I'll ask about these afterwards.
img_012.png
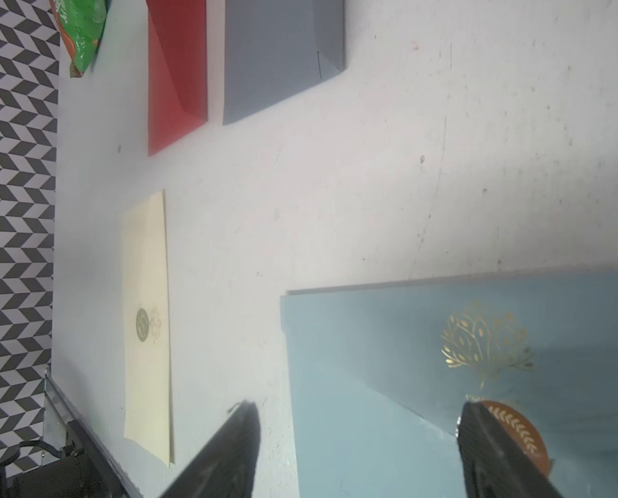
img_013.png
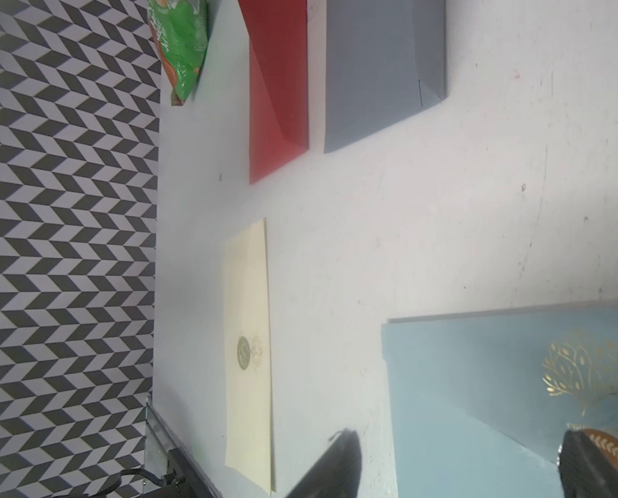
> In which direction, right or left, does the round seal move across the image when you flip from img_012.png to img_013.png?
right
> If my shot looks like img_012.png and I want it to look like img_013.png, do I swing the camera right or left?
left
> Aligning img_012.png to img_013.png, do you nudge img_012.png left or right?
right
